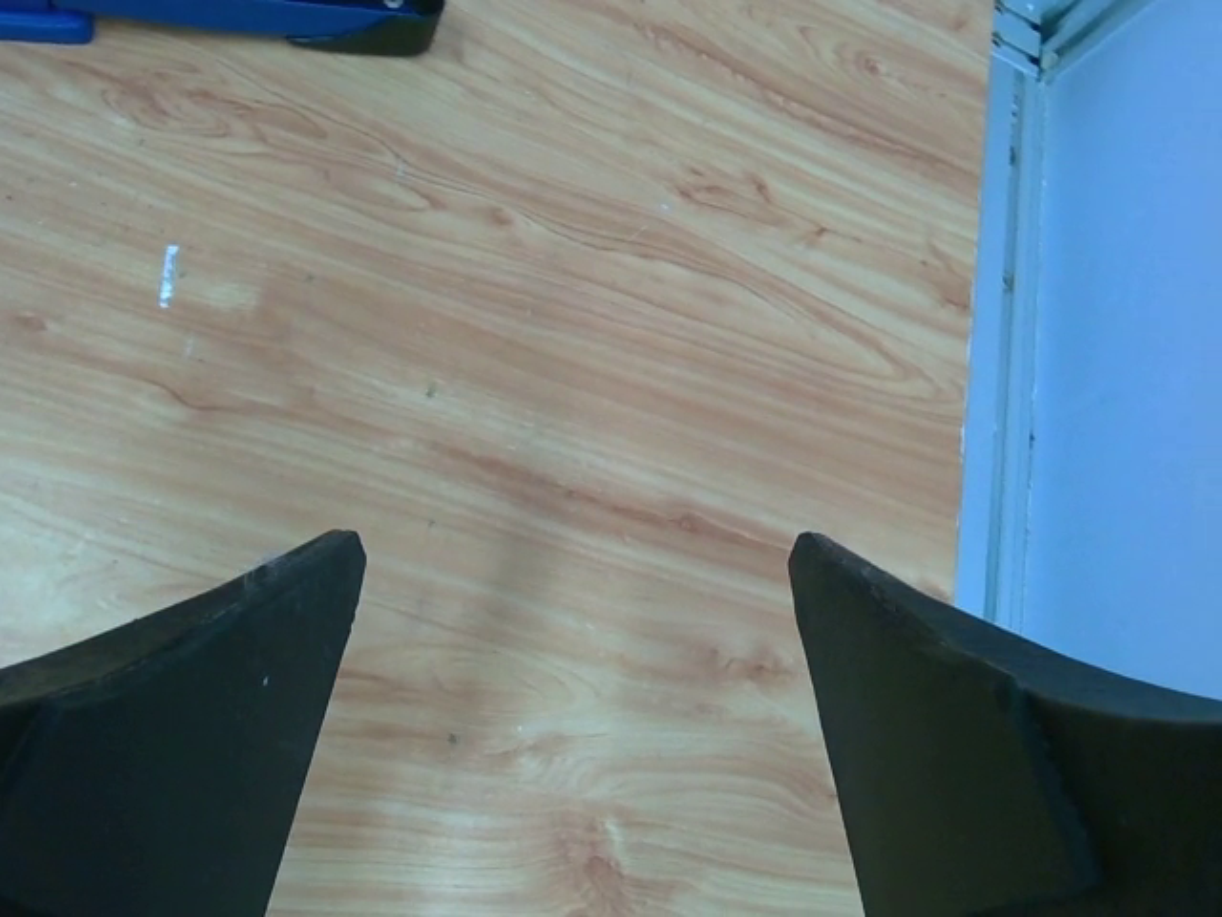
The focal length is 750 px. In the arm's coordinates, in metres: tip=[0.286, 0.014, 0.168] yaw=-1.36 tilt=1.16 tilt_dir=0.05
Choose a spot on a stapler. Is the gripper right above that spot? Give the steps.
Stapler: at (312, 29)
Going straight down, the gripper lands at: (457, 601)
Offset right in the image ≈ -0.076 m
Offset up in the image ≈ 0.234 m
Image right, in the arm's axes = (cos(yaw), sin(yaw)) = (cos(-1.36), sin(-1.36)) = (0.209, -0.978)
Image up, in the arm's axes = (-sin(yaw), cos(yaw)) = (0.978, 0.209)
Move = offset right × image right + offset up × image up = -0.076 × (0.209, -0.978) + 0.234 × (0.978, 0.209) = (0.213, 0.123) m
Goal = tip + move = (0.286, 0.014) + (0.213, 0.123) = (0.499, 0.137) m
Length of the move = √(0.213² + 0.123²) = 0.246 m
Lined up (within 0.02 m)? 0.246 ≥ 0.02, so no
